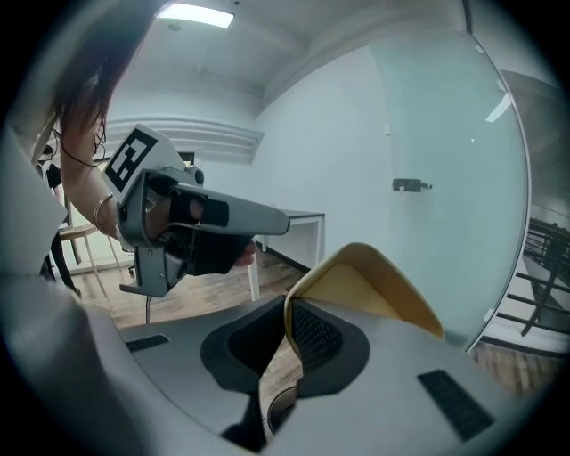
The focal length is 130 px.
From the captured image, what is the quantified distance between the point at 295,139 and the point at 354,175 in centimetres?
96.4

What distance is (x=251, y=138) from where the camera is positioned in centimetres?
220.8

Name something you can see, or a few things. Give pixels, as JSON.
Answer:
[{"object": "container", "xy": [370, 281]}]

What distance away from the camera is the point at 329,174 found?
4.159 ft

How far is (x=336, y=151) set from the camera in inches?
46.10

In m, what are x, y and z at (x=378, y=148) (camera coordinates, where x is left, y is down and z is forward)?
(-0.728, -0.658, 0.874)

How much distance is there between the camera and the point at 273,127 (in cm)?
185.0

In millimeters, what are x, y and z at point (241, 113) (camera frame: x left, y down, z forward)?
(906, -2330, 2146)

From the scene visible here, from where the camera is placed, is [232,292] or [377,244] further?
[232,292]

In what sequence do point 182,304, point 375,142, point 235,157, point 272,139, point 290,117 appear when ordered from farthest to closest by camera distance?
point 235,157, point 272,139, point 290,117, point 182,304, point 375,142

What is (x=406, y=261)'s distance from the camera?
0.74 m

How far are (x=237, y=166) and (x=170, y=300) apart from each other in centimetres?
243.7

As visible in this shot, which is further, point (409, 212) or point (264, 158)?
point (264, 158)

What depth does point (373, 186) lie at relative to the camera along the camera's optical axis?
96.8cm

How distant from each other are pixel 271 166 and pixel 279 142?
1.272 feet

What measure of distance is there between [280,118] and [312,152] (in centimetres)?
93.1

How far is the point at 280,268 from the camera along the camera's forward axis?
1852 millimetres

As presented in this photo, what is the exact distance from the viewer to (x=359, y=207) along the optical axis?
3.580 feet
